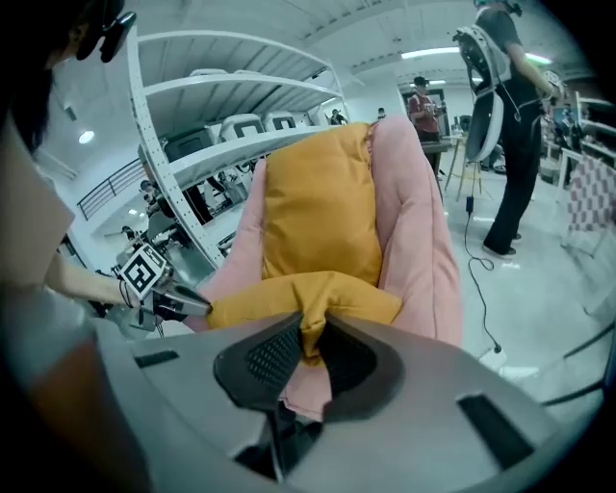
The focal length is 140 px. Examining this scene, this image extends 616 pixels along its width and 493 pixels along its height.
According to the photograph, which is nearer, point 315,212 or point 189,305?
point 189,305

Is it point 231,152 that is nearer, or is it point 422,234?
point 422,234

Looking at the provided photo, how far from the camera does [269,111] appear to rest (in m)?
0.925

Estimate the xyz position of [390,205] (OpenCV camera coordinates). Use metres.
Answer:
(0.194, -0.097, 0.333)

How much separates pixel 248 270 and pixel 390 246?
1.409ft

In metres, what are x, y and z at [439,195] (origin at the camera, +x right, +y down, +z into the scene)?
(0.266, -0.101, 0.240)

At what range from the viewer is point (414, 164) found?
27.5 centimetres

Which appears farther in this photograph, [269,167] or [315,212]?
[269,167]

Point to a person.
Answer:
[510, 126]

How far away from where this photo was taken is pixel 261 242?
51.6 centimetres

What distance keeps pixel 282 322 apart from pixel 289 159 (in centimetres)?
43.5

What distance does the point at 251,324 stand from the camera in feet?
0.273

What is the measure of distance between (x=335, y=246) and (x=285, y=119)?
1.288 m

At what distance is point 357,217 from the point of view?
32.0 centimetres

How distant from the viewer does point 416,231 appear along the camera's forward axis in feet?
0.819

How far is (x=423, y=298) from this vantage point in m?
0.174

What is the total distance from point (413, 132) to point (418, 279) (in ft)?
1.273

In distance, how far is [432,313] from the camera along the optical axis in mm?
148
